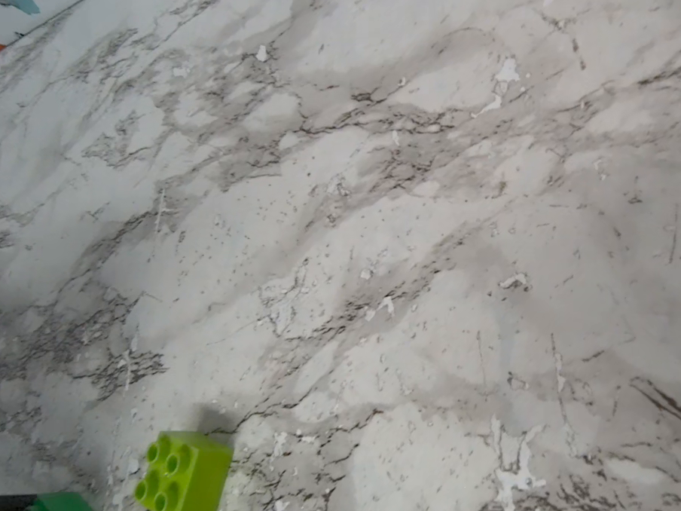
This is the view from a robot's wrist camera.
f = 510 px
Which of these is closer to the viewer: the spot at pixel column 83, row 143 or the spot at pixel column 9, row 67? Reply in plain English. From the camera's viewpoint, the closer of the spot at pixel column 83, row 143 and the spot at pixel column 9, row 67 is the spot at pixel column 83, row 143.
Taking the spot at pixel column 456, row 224 as the closer one, how much farther is the spot at pixel column 324, row 292? No need to be exact. Reply in plain English. From the viewpoint, the spot at pixel column 324, row 292 is farther than the spot at pixel column 456, row 224 by approximately 41 mm.
Could you estimate how far the spot at pixel column 193, row 192 is from the camera? No need to be exact. Reply in plain English. Relative to the camera, the spot at pixel column 193, row 192 sits at a depth of 352 mm.
Depth reading at the spot at pixel column 277, row 67? No need to be exact. Reply in plain English. Along the camera's viewing axis, the spot at pixel column 277, row 67 is 331 mm out.
the camera and the spot at pixel column 210, row 0 less than 800 mm apart? Yes.
